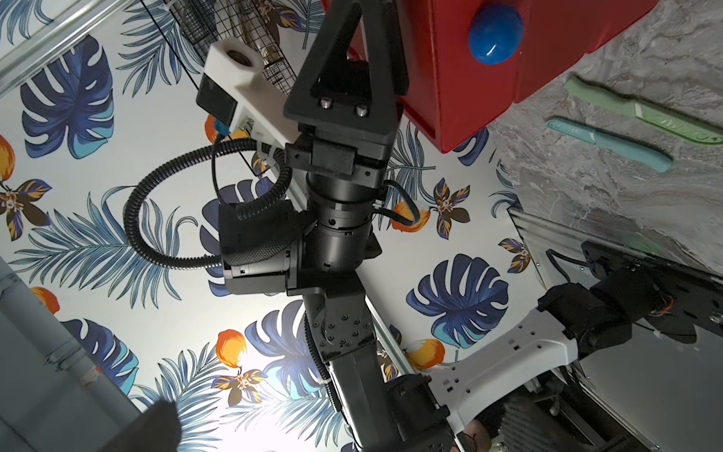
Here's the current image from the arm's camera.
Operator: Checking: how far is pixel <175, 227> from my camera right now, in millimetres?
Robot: about 661 millimetres
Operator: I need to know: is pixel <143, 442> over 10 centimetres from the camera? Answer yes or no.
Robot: no
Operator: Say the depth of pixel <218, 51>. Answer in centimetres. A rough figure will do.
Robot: about 24 centimetres
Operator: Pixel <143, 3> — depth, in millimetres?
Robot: about 575 millimetres
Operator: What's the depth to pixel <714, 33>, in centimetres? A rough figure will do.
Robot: about 28 centimetres
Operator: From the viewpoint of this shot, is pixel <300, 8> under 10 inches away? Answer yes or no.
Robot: no
